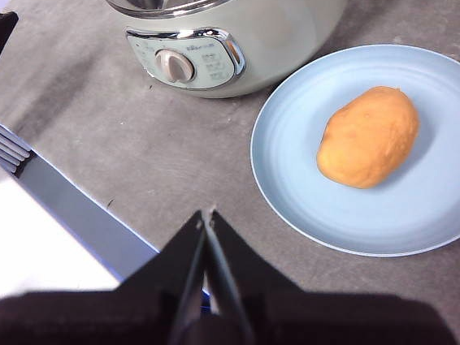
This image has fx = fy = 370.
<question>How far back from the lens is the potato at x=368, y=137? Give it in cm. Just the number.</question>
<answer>27.3</answer>
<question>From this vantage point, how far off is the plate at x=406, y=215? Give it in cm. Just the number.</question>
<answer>28.7</answer>
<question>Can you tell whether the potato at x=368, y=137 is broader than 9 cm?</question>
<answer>no</answer>
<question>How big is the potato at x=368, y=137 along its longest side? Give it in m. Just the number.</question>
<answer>0.086</answer>
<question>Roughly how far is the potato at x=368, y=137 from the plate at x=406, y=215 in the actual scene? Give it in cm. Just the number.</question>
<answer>7.2</answer>
